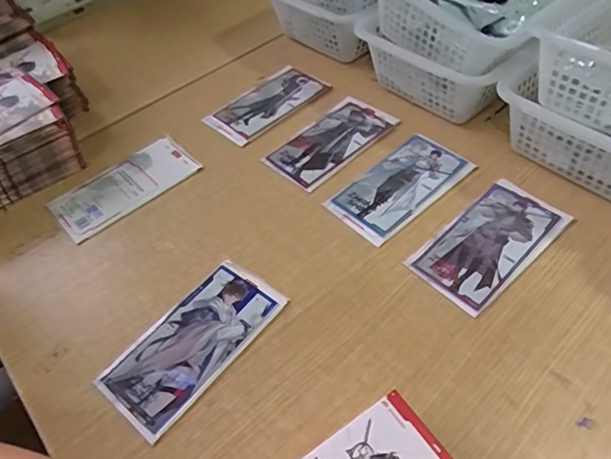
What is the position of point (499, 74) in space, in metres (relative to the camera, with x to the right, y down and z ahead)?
(0.213, -0.170, 0.533)

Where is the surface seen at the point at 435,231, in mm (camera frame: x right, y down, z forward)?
(133, 3, 493)

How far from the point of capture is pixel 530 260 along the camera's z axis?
464mm

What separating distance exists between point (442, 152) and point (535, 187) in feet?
0.36

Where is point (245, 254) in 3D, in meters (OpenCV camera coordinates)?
(-0.062, 0.026, 0.496)

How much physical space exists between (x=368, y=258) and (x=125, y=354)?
0.24m

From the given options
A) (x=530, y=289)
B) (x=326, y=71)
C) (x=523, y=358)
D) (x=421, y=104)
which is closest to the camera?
(x=523, y=358)

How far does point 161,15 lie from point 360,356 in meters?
0.71

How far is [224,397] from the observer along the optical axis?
401 millimetres

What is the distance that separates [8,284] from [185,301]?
0.20 meters

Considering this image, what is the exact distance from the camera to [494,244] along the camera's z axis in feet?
1.57

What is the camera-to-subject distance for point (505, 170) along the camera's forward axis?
0.55 metres

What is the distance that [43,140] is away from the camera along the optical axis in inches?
21.59

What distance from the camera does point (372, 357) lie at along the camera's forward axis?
1.355ft

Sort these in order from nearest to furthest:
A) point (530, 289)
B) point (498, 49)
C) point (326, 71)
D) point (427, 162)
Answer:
point (530, 289), point (498, 49), point (427, 162), point (326, 71)

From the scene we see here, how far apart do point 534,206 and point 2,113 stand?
59.6 cm

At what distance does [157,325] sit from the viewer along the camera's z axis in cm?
44.7

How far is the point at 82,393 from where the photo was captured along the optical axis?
415mm

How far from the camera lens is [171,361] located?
0.42 metres

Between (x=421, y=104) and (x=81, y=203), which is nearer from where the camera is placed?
(x=81, y=203)

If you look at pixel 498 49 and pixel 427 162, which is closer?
pixel 498 49

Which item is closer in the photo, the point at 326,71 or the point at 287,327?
the point at 287,327

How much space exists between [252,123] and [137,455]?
410 millimetres
